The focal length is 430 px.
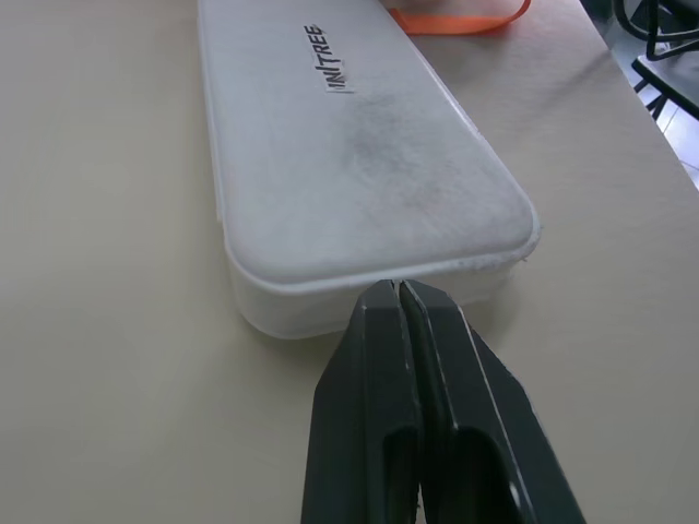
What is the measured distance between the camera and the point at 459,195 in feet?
0.392

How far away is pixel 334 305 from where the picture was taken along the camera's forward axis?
0.106 metres

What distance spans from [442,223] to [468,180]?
20 millimetres

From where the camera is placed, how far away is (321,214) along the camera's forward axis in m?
0.111

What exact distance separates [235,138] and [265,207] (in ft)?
0.102

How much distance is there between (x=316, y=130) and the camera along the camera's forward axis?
0.133 metres

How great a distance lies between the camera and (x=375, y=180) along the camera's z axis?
4.75 inches

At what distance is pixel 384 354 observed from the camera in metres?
0.065

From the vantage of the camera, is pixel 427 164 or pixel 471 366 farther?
pixel 427 164

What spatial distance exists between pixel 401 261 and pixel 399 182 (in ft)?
0.090

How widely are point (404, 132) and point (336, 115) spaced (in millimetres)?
23

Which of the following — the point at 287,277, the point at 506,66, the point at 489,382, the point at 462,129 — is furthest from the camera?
the point at 506,66

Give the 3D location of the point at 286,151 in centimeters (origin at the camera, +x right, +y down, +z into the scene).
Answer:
(-1.8, -3.3, 12.6)

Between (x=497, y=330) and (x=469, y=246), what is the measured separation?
40mm

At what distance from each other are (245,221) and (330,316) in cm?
3.2

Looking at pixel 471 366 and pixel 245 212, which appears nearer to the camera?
pixel 471 366

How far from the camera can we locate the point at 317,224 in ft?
0.358

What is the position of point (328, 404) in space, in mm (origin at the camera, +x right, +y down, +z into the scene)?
(-3, 21, 63)

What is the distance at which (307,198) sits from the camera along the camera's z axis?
0.374 feet

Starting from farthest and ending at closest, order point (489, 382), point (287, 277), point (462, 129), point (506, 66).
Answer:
point (506, 66)
point (462, 129)
point (287, 277)
point (489, 382)

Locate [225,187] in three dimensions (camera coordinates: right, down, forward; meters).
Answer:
(-0.034, -0.021, 0.117)

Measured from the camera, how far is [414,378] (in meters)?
0.062
